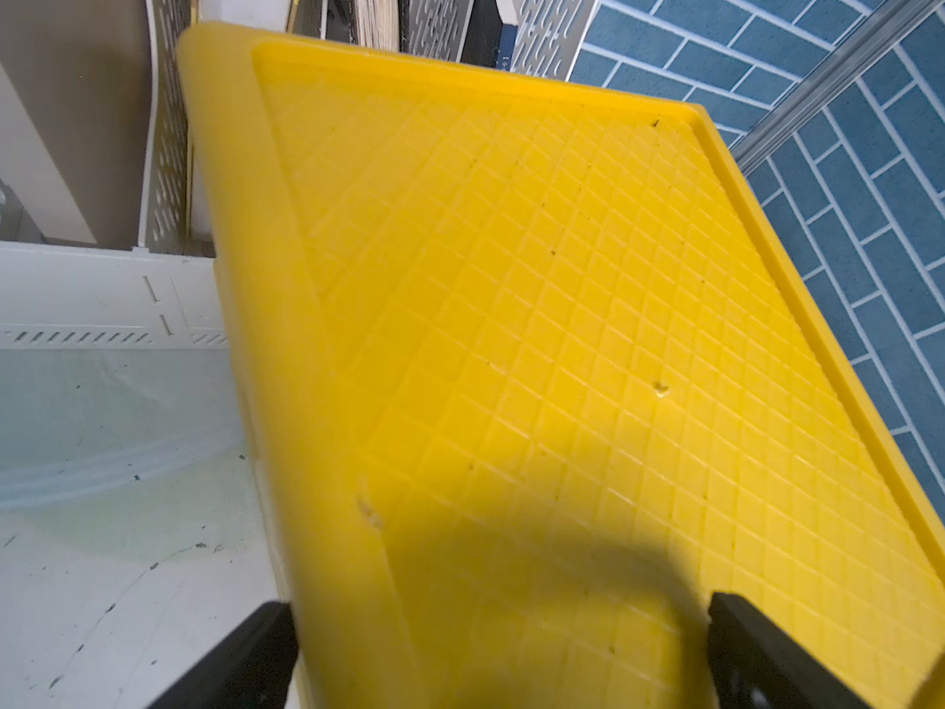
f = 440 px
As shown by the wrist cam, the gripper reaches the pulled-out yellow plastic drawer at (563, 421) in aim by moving up.
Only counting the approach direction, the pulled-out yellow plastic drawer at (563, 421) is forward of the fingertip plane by 1.9 cm.
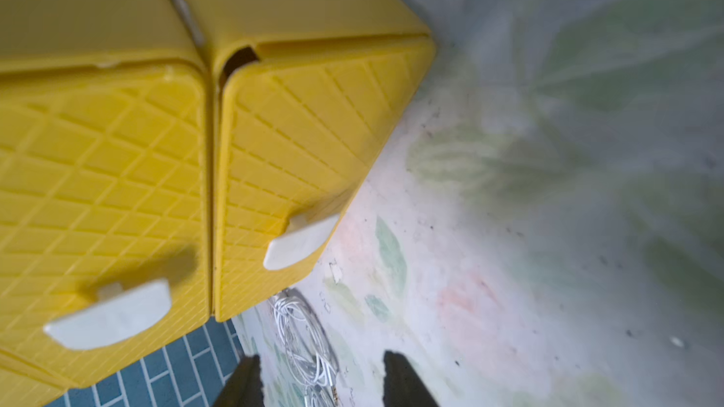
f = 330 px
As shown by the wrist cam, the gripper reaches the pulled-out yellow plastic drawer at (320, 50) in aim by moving up.
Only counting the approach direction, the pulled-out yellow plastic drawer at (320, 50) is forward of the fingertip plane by 2.4 cm.
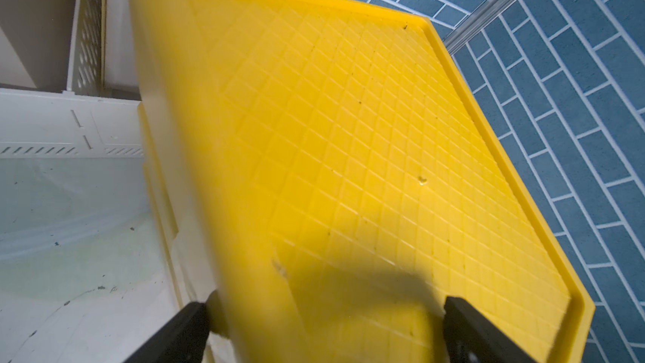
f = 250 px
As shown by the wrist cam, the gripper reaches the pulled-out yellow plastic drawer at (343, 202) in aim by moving up.
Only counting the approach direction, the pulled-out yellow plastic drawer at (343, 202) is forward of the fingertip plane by 1.3 cm.
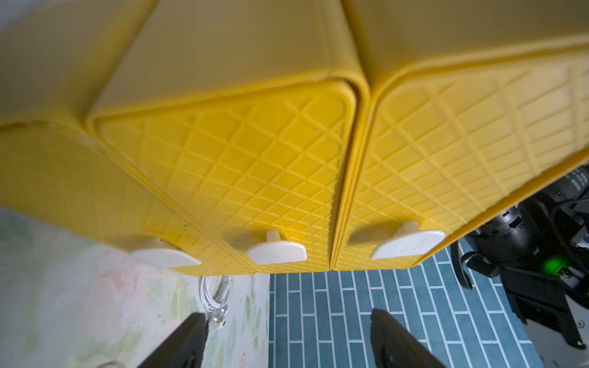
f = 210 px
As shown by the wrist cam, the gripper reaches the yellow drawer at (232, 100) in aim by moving up.
